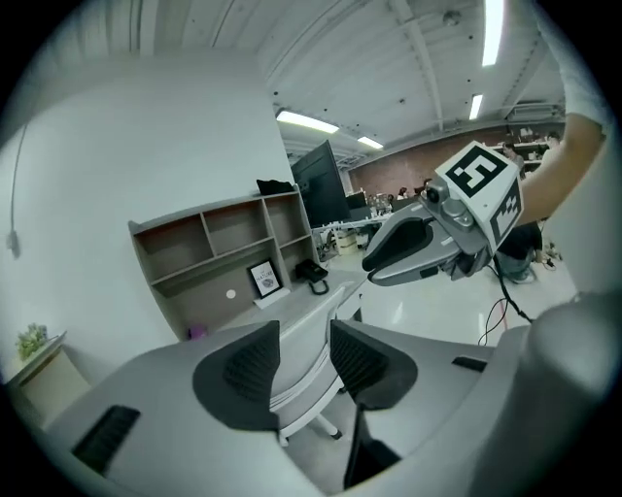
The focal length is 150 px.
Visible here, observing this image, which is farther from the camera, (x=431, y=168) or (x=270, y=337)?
(x=431, y=168)

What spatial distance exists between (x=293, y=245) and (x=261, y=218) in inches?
11.13

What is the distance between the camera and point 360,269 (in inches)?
96.93

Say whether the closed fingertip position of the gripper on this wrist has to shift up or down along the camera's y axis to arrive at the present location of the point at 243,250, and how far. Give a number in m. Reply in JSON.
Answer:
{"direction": "up", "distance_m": 0.041}

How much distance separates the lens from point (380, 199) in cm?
251.9

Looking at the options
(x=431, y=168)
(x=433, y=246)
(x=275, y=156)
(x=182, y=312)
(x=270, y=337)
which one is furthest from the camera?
(x=431, y=168)

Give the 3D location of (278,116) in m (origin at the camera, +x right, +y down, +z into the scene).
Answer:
(-0.380, -1.649, 1.442)

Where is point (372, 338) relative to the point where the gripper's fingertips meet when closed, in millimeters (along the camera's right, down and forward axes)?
(26, -5, -42)

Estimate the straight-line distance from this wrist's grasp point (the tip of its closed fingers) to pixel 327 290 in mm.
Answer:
645

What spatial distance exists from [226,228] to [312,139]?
3480 millimetres

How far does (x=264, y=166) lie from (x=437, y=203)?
955 millimetres

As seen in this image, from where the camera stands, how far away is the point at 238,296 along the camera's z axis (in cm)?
75.0

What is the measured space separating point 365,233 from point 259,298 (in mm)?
3083

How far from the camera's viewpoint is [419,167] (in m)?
3.812

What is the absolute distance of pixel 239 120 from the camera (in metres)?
0.704

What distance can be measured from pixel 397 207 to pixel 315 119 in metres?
1.836

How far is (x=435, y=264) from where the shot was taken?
0.115 metres

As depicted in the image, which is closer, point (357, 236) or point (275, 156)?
point (275, 156)

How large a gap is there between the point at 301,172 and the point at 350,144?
3.498 metres

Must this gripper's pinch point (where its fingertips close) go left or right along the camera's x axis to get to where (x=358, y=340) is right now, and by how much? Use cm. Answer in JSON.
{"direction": "right", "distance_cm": 1.9}

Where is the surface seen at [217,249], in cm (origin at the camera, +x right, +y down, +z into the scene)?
(-46.9, 0.7, 67.9)

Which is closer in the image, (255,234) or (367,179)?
(255,234)

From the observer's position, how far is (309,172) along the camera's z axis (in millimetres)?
1308

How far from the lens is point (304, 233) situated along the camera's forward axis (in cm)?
96.7

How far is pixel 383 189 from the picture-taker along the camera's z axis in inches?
192.28

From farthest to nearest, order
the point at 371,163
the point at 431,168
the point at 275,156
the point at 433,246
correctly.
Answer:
the point at 371,163 > the point at 431,168 > the point at 275,156 > the point at 433,246

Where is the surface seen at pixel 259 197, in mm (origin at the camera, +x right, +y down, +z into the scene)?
(-253, -265, 713)
